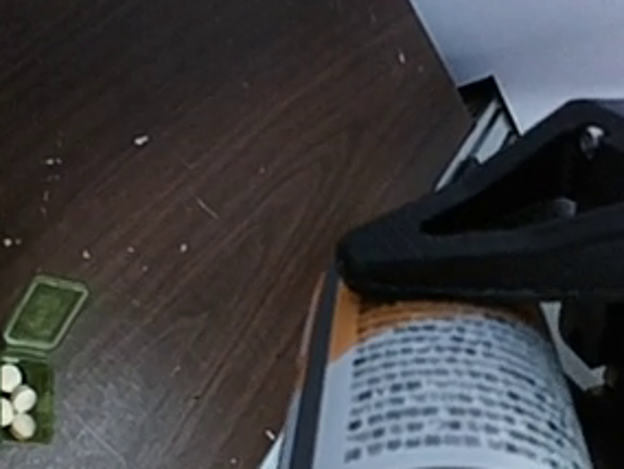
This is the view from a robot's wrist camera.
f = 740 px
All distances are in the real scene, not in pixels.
The distance of point (x=220, y=139) from point (x=117, y=88) is about 3.1 inches.
A straight line from point (x=252, y=128) to point (x=215, y=139) would be 1.4 inches long.
Point (x=574, y=117) appears at a camera distance of 6.3 inches.
The range from the camera to point (x=421, y=3) is 29.2 inches.
The camera's distance to point (x=220, y=139) comes out to 17.8 inches.
Looking through the camera, point (x=117, y=88) is about 15.7 inches away.
Depth comparison of point (x=215, y=139) and point (x=340, y=373): the farther is point (x=215, y=139).
From where the picture was taken, point (x=252, y=128) is about 18.8 inches away.
